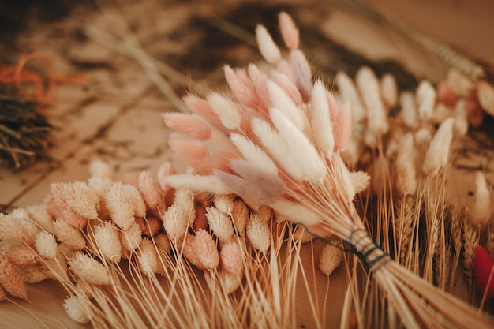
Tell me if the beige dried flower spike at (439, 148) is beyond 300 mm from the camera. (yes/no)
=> yes
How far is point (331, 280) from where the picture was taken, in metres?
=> roughly 0.421 m
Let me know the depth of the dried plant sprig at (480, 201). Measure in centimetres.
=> roughly 42.7 cm
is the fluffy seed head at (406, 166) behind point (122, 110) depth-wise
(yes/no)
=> no
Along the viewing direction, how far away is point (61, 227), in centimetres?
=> roughly 41.3 cm
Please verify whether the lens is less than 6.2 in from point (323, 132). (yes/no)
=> no
